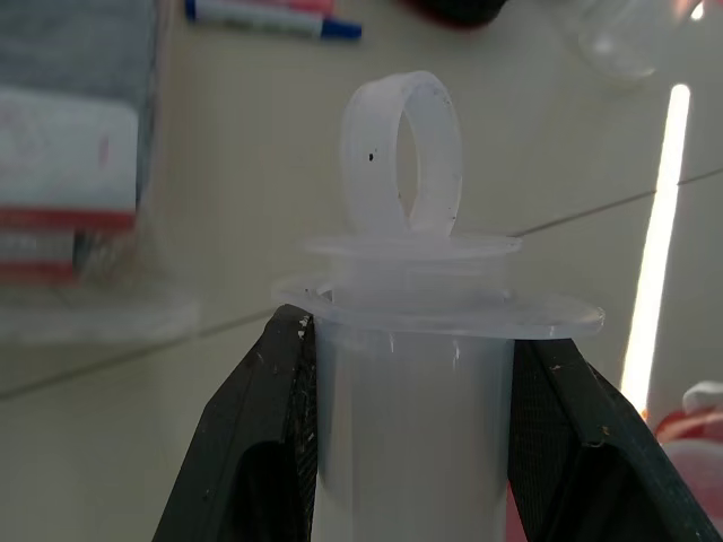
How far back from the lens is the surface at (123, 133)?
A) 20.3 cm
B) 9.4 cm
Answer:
A
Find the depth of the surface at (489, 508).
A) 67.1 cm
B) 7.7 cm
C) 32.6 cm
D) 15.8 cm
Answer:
B
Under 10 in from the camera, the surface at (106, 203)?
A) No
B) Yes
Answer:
B
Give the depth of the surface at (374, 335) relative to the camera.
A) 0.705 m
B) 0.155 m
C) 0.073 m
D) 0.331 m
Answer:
C
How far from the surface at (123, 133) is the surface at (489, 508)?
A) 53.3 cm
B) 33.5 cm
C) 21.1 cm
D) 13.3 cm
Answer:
C
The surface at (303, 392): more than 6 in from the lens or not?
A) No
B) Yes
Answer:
A
